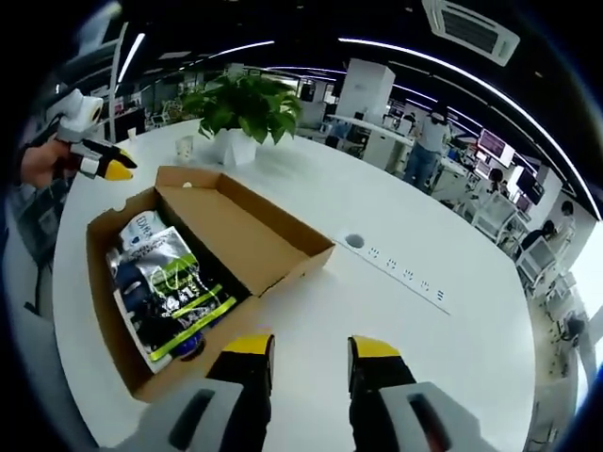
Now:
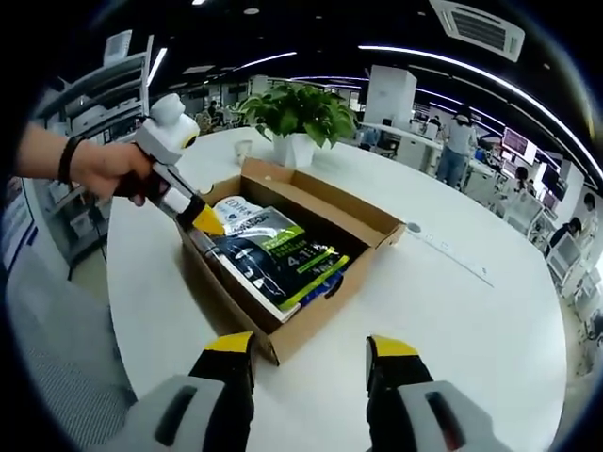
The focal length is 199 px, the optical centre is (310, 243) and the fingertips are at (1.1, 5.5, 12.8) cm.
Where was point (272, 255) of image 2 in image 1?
[155, 293]
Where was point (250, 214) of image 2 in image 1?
[151, 236]
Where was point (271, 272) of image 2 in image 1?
[149, 314]
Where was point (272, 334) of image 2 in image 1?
[145, 384]
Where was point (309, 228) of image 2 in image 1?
[203, 257]
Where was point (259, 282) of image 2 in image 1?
[138, 324]
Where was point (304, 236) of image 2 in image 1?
[195, 268]
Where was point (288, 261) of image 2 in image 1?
[168, 301]
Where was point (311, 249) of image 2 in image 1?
[196, 287]
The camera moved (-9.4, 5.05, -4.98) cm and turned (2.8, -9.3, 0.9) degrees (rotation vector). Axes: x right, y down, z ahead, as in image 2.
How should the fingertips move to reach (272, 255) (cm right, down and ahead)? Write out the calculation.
Same point in image 1: (155, 293)
Lens distortion: too large to triangulate
Depth ≈ 23.3 cm
Right of the camera = (x - centre x) · depth / focal length = (272 - 310) · 23.3 / 199 = -4.4 cm
Down from the camera = (y - centre y) · depth / focal length = (255 - 243) · 23.3 / 199 = 1.4 cm
Offset = (right, down, depth) - fingertips = (-4.4, 1.4, 23.3) - (1.1, 5.5, 12.8) = (-5.5, -4.1, 10.5) cm
Is that point where the fingertips would close? no
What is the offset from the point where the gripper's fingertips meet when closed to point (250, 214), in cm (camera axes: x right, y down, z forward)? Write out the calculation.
Same point in image 1: (151, 236)
Lens distortion: too large to triangulate
Depth ≈ 30.0 cm
Right of the camera ≈ -9.4 cm
Down from the camera ≈ -4.5 cm
Offset = (right, down, depth) - fingertips = (-9.4, -4.5, 30.0) - (1.1, 5.5, 12.8) = (-10.5, -10.0, 17.2) cm
Is that point where the fingertips would close? no
